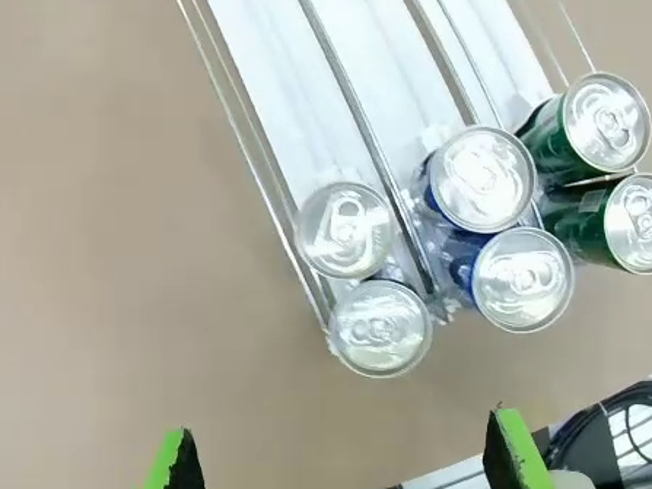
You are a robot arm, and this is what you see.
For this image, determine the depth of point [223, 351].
40.9 cm
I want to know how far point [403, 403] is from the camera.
39.7 cm
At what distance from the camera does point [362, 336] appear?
27.2 cm
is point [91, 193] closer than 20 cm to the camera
No
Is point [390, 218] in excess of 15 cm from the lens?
Yes
